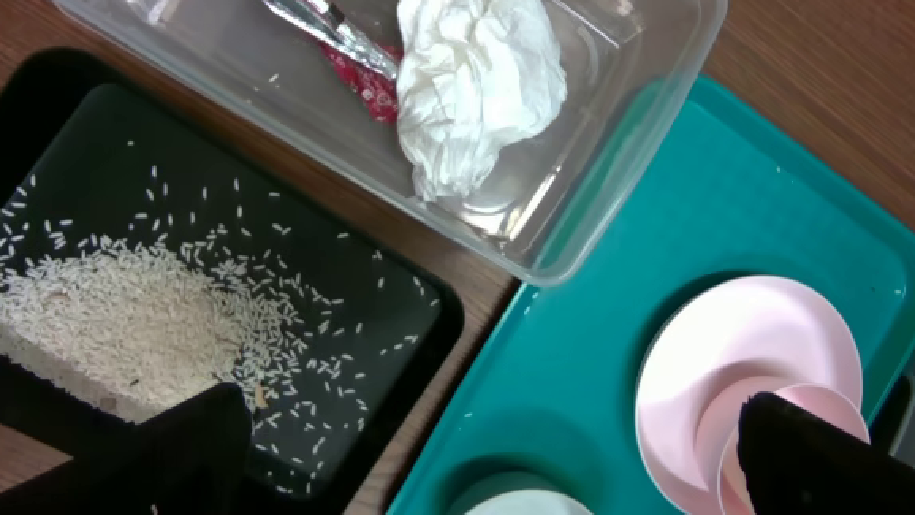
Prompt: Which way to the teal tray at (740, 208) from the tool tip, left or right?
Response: right

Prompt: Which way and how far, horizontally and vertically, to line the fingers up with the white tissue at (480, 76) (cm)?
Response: 1.0 to the left and 2.2 up

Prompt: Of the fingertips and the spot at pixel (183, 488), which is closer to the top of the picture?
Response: The fingertips

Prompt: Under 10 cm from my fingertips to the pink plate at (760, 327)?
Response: Nope

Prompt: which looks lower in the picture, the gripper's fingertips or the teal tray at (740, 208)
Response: The gripper's fingertips

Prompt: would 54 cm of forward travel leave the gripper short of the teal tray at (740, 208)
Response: Nope

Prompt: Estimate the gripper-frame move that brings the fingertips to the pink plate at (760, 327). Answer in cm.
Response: 19.8 to the right, 16.2 down and 24.4 forward

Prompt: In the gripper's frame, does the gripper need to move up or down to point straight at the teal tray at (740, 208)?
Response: down

